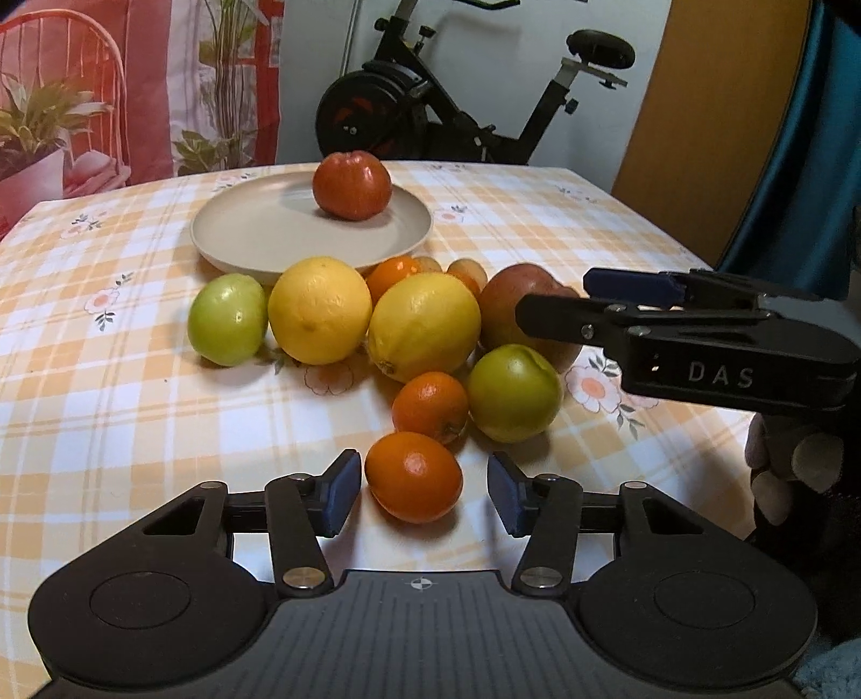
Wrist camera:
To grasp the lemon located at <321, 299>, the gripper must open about 5.2 centimetres.
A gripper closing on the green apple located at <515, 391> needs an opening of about 4.4 centimetres.
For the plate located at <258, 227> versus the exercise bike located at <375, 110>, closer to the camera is the plate.
